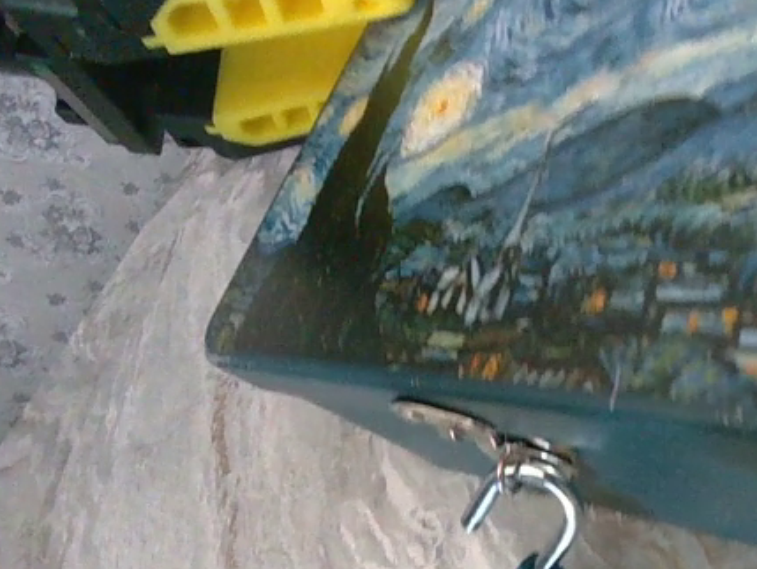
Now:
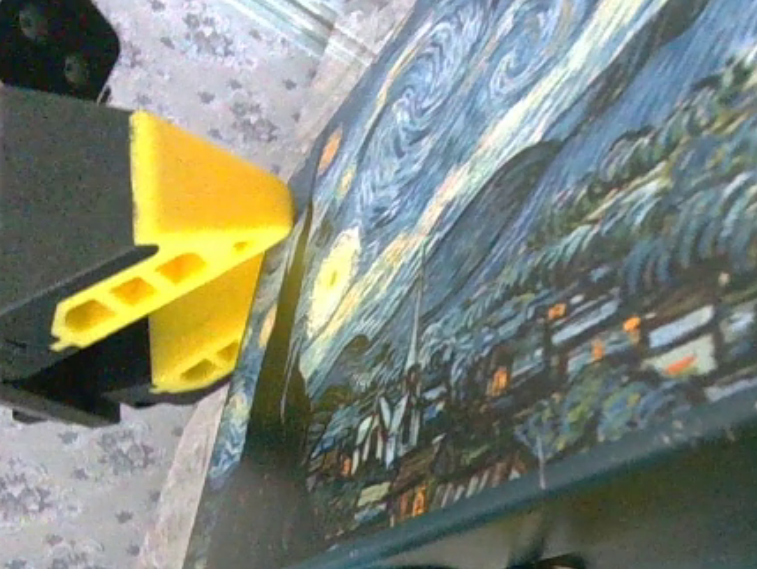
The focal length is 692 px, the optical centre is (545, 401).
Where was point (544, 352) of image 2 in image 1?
moved
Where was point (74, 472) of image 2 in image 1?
[11, 237]
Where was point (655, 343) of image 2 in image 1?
moved
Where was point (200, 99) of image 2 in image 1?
out of view
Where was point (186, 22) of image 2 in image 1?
out of view
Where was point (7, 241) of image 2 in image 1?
out of view
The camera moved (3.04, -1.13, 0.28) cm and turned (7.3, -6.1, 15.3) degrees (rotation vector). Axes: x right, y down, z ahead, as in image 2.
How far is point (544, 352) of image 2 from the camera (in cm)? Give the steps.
In image 1: it moved, so can't triangulate
Depth ≈ 7.1 cm
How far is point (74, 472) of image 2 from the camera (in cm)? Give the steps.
In image 1: (11, 237)
Lens distortion: too large to triangulate
Depth ≈ 59.4 cm
